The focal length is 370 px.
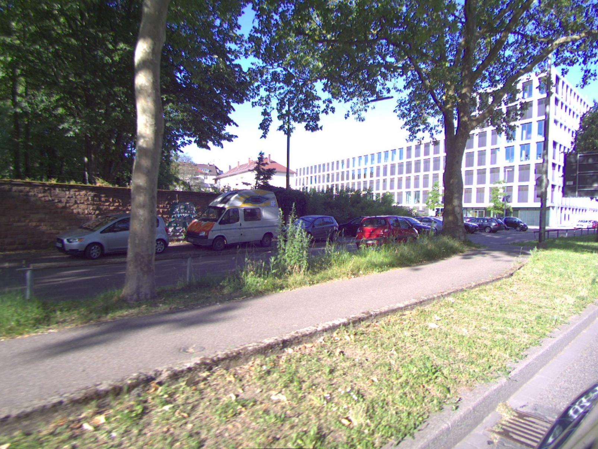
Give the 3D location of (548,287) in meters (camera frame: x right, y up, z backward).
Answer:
(4.58, -1.12, -7.08)

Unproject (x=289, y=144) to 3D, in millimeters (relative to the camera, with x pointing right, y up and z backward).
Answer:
(-647, 5144, -24751)

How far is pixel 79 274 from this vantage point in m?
9.16

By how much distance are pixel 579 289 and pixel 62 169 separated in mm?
26753

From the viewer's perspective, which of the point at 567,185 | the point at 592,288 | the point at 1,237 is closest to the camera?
the point at 592,288

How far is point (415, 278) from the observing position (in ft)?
24.6

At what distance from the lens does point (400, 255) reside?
10.00m

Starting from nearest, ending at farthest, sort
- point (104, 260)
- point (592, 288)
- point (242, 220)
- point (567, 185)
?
point (104, 260) → point (592, 288) → point (242, 220) → point (567, 185)

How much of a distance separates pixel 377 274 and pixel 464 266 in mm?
2627

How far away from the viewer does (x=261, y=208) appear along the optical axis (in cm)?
1757

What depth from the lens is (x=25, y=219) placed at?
13323mm

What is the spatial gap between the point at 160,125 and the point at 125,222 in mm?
9773

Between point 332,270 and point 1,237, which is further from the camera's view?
point 1,237

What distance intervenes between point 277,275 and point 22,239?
11692 mm

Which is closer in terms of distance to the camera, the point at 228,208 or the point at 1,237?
the point at 1,237

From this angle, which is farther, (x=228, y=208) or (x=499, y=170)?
(x=499, y=170)

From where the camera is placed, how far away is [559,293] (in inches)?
263

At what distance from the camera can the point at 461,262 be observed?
33.3ft

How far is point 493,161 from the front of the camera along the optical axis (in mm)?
69782

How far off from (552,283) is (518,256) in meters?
4.70

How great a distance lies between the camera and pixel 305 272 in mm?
7173

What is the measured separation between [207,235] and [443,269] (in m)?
9.86

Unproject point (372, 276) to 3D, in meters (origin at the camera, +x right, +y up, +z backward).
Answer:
(1.53, -1.04, -7.85)
